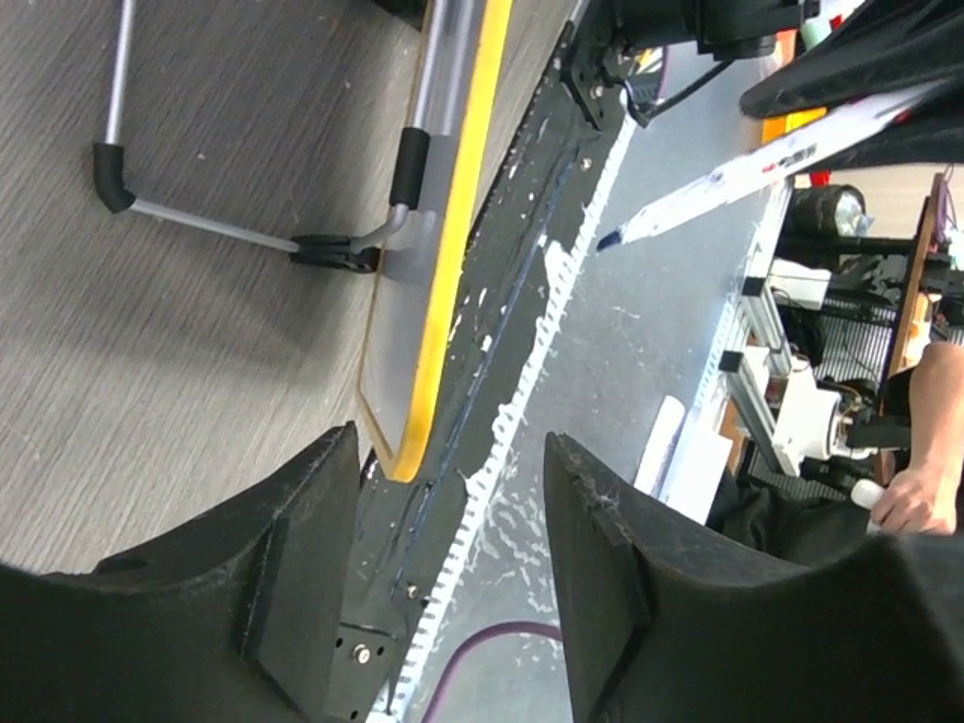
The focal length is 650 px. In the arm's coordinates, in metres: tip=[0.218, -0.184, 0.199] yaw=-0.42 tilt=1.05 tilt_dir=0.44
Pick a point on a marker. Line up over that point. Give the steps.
Marker: pixel (865, 116)
Going straight down, the gripper lands at: (418, 436)
Error right in the picture ~ 0.091 m
Error up in the picture ~ 0.078 m
Picture right, in the arm's axes = (cos(yaw), sin(yaw)) = (cos(-0.42), sin(-0.42)) = (0.913, -0.408)
Picture up, in the arm's axes = (-sin(yaw), cos(yaw)) = (0.408, 0.913)
Move = error right * picture right + error up * picture up = 0.091 * (0.913, -0.408) + 0.078 * (0.408, 0.913) = (0.115, 0.034) m
Target = tip + move = (0.218, -0.184) + (0.115, 0.034) = (0.333, -0.150) m
Length of the move = sqrt(0.115**2 + 0.034**2) = 0.120 m
Lined up already (within 0.02 m)? 0.120 >= 0.02, so no
